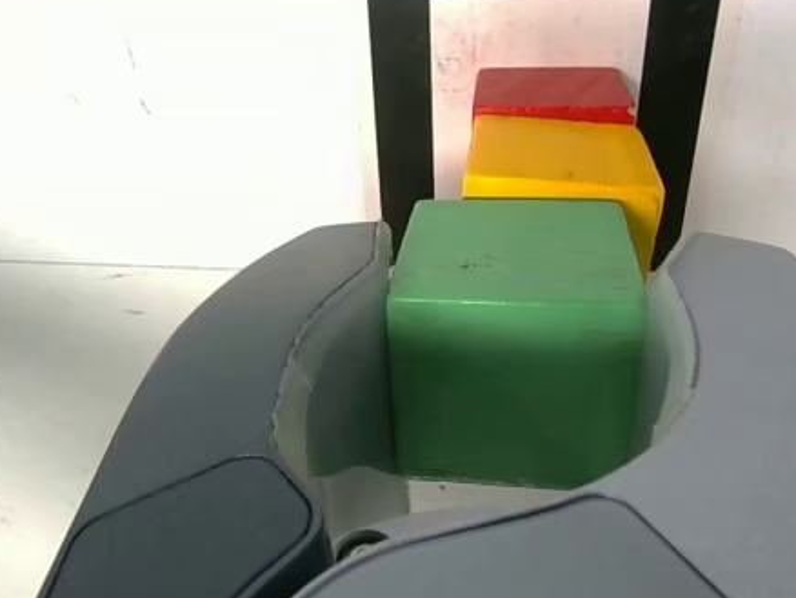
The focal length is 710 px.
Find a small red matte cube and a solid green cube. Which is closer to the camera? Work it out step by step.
Small red matte cube: pixel (537, 93), depth ≈ 18.5 cm
Solid green cube: pixel (526, 322), depth ≈ 10.4 cm
Depths: 10.4 < 18.5
Closer: solid green cube
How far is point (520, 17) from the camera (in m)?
0.202
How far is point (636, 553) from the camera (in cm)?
5.7
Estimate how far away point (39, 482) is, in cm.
34.2
